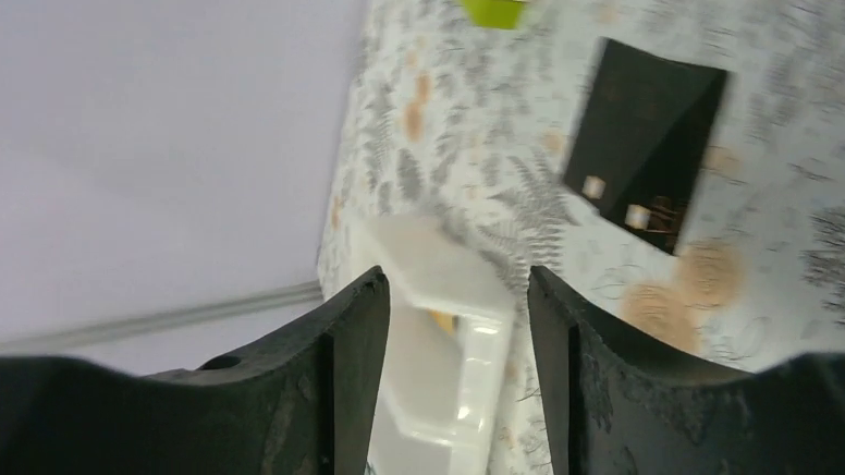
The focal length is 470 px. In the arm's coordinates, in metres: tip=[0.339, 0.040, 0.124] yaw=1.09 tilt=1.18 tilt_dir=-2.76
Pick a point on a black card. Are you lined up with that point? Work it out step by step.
Black card: pixel (657, 94)
Where the gripper would land if it went straight down: (704, 229)
Offset right in the image ≈ -0.031 m
Offset up in the image ≈ 0.059 m
Image right, in the arm's axes = (cos(yaw), sin(yaw)) = (cos(1.09), sin(1.09)) = (0.462, 0.887)
Image up, in the arm's axes = (-sin(yaw), cos(yaw)) = (-0.887, 0.462)
Move = offset right * image right + offset up * image up = -0.031 * (0.462, 0.887) + 0.059 * (-0.887, 0.462) = (-0.067, 0.000) m
New position = tip + move = (0.339, 0.040) + (-0.067, 0.000) = (0.272, 0.040) m
Distance to move = sqrt((-0.067)^2 + 0.000^2) = 0.067 m
Lined up (within 0.02 m)? 0.067 >= 0.02, so no
